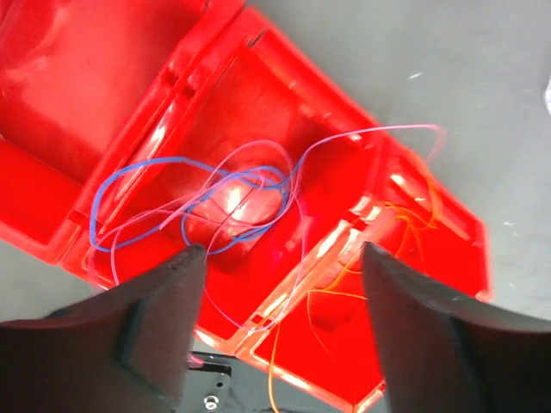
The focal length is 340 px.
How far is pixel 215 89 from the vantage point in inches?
9.28

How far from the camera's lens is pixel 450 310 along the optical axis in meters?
0.07

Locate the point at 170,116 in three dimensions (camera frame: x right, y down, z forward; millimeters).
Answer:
(-54, -45, 166)

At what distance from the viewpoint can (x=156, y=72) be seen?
22.9 cm

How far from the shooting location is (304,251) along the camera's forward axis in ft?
0.69

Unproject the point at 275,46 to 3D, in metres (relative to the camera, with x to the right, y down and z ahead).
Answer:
(-0.002, -0.095, 0.198)

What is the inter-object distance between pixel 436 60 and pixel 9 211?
0.974ft

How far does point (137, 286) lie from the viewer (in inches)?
3.69

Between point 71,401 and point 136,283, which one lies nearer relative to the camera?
point 71,401

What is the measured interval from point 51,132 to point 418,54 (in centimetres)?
27.1

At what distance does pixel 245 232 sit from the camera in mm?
276

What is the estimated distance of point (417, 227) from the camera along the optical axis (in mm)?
277

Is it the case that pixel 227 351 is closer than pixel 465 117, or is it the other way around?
pixel 227 351

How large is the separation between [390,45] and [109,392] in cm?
26.0

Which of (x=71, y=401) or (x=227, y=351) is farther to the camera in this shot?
(x=227, y=351)

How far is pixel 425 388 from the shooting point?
3.21 inches

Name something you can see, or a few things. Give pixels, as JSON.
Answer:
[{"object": "blue cable", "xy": [138, 163]}, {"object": "orange cable", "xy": [436, 200]}, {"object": "pink cable", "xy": [398, 127]}]

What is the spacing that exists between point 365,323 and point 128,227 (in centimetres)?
22.0
